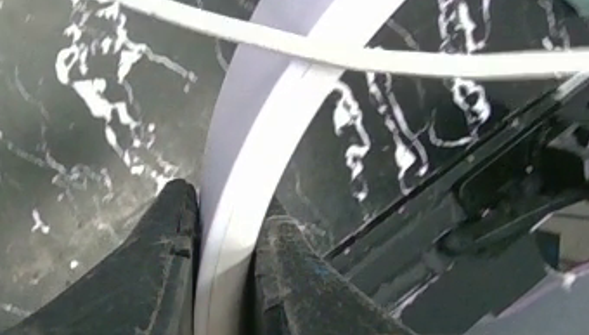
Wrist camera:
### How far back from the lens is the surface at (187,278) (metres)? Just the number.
0.099

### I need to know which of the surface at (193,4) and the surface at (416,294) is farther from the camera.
surface at (416,294)

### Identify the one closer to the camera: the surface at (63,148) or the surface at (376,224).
surface at (63,148)

